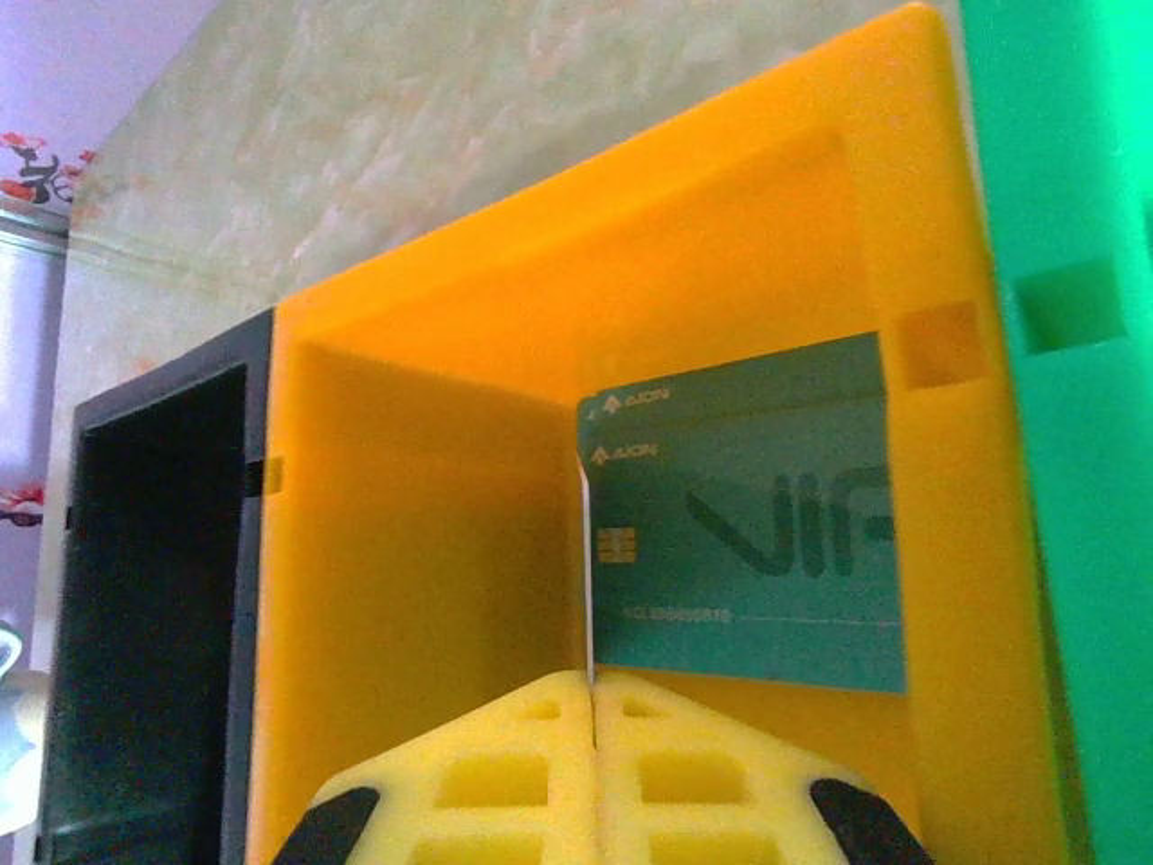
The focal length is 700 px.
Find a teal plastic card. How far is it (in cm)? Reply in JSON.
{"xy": [757, 541], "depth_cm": 14.1}
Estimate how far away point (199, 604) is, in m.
0.216
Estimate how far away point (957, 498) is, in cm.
6.0
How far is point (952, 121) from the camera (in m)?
0.064
